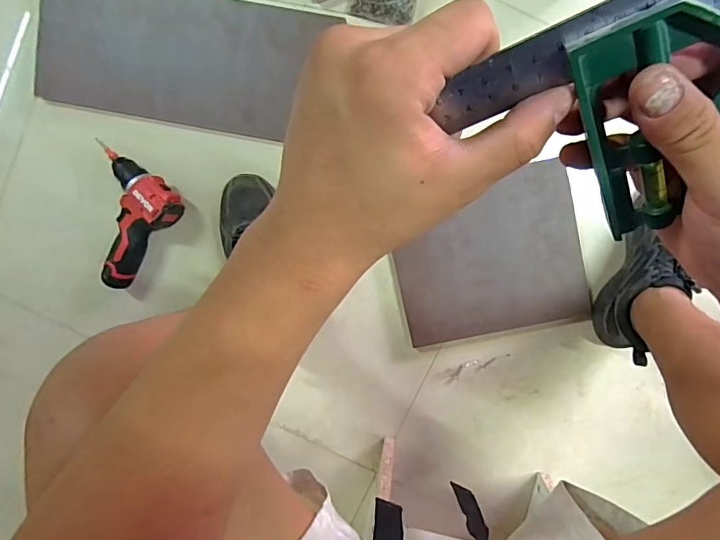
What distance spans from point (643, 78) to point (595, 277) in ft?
2.166

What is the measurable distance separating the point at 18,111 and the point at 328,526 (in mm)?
796

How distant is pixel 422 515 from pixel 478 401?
0.229 meters

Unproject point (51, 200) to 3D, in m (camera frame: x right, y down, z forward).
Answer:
(-0.521, -0.118, 0.835)

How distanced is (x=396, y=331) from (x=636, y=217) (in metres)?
0.595

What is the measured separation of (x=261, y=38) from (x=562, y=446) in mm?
843

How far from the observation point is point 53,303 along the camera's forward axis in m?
0.886

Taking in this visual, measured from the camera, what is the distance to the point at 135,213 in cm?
77.9

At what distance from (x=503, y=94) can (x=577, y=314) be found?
65.8cm

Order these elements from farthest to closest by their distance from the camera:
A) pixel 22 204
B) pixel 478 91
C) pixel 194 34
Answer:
1. pixel 22 204
2. pixel 194 34
3. pixel 478 91

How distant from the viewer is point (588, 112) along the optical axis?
184 millimetres

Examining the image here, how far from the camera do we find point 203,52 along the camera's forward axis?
75.0 centimetres

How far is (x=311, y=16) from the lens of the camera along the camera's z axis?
744mm

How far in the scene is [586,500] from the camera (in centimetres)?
53.8

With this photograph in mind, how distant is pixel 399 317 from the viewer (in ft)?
2.603

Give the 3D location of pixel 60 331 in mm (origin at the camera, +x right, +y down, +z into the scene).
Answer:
(-549, 114, 904)

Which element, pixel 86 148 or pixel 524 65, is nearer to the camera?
pixel 524 65

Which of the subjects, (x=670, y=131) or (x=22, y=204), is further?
(x=22, y=204)

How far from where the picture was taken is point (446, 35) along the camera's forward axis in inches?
6.37

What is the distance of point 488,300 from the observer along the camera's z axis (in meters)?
0.771

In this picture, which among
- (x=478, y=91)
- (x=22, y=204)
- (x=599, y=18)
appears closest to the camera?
(x=599, y=18)

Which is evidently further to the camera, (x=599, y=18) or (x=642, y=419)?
(x=642, y=419)

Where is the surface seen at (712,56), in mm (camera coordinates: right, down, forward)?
(137, -83, 174)
